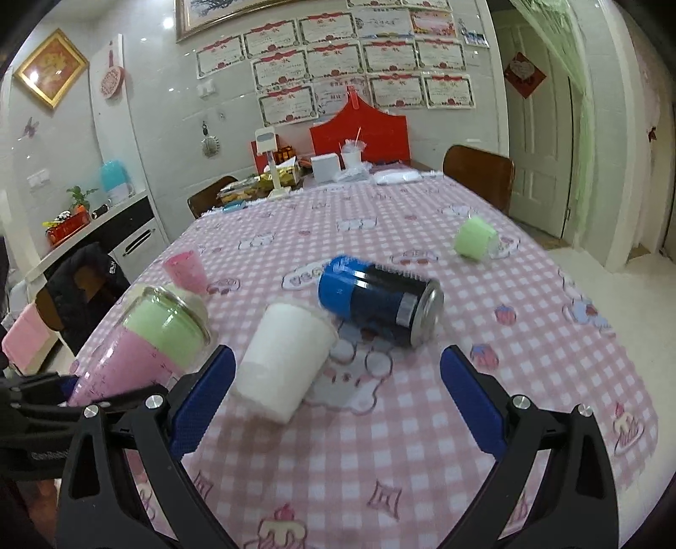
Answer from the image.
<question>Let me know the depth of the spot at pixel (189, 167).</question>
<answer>about 121.0 centimetres</answer>
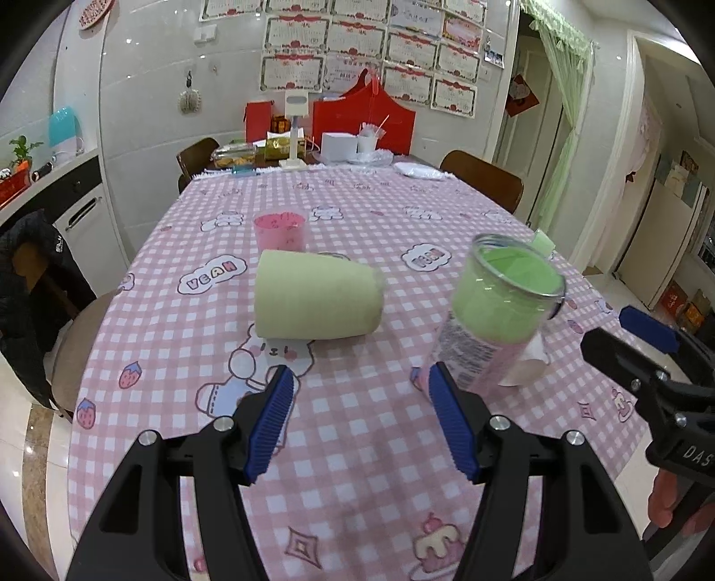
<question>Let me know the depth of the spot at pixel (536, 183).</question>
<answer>about 183.4 centimetres</answer>
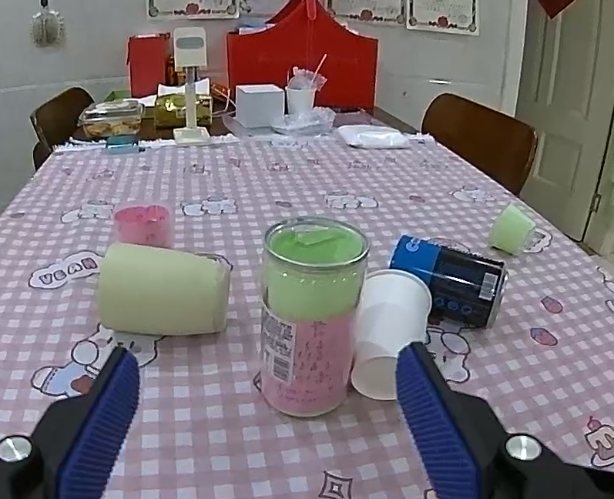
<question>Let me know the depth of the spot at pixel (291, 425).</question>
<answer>about 33.1 centimetres</answer>
